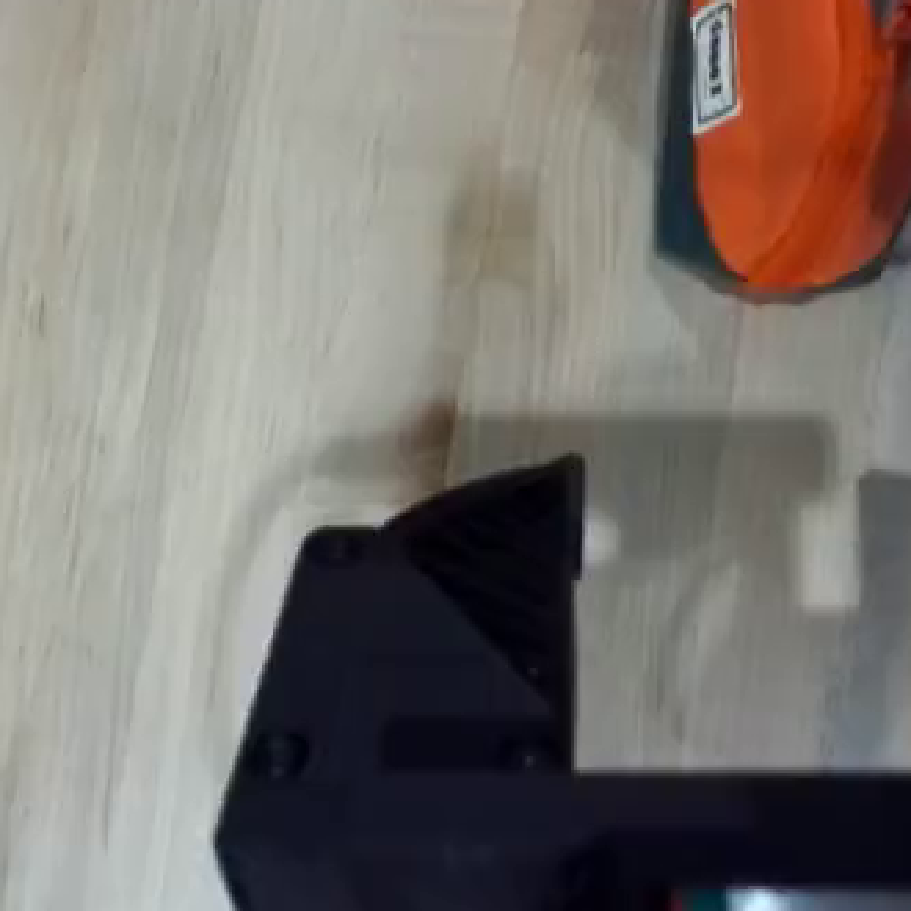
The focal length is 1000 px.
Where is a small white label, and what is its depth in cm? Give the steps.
Pixel: (713, 23)
Endpoints: (717, 1), (717, 125)
Apparent span = 125 - 1 = 124 px
Physical span: about 3.7 cm
Depth = focal length * physical span / apparent span = 1000 * 3.7 / 124 = 29.8 cm
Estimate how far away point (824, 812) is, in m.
0.105
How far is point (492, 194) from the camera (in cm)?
34.7
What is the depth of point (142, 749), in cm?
33.3
